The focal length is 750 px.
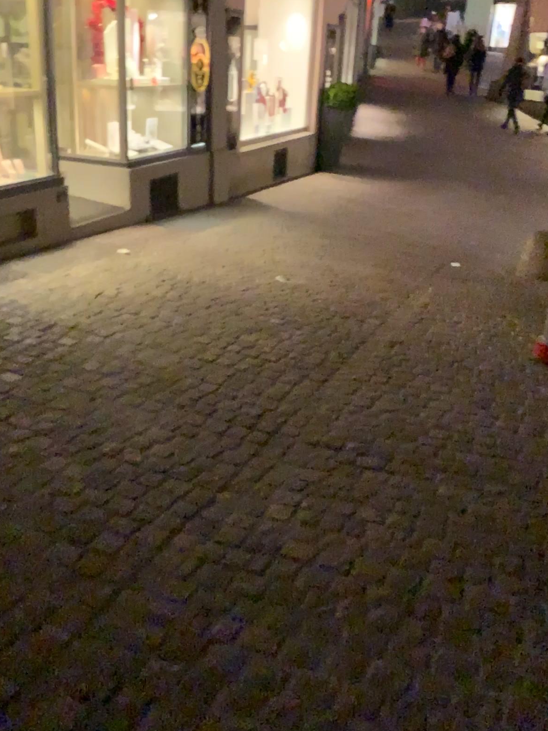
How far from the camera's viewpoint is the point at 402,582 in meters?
2.24

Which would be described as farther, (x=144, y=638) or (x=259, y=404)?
(x=259, y=404)

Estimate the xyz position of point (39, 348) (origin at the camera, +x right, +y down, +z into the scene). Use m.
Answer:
(-1.20, -0.09, 3.80)

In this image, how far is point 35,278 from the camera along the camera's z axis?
4936 millimetres

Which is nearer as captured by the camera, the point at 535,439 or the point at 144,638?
the point at 144,638

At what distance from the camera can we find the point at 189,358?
3.92 metres

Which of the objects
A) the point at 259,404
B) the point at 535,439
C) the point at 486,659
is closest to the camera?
the point at 486,659

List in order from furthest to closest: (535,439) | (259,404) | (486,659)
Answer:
(259,404), (535,439), (486,659)

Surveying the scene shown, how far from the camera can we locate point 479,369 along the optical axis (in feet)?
13.4

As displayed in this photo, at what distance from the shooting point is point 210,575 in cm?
223

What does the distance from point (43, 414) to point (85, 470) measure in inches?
19.5

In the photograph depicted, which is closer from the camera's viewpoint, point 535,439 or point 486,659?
point 486,659

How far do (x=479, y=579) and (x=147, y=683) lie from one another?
103 cm

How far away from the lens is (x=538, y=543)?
247 centimetres

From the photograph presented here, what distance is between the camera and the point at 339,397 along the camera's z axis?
11.9 feet

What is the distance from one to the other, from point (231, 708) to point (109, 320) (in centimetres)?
291

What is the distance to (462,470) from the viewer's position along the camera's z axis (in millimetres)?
2967

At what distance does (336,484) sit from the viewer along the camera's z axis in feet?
9.26

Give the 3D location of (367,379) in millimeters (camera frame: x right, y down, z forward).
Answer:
(482, 74, 3861)

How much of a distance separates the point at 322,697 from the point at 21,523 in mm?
1123

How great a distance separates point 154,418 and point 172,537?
0.89 metres

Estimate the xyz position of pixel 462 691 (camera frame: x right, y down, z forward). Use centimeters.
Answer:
(45, 77, 183)

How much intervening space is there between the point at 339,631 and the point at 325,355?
2.28 meters
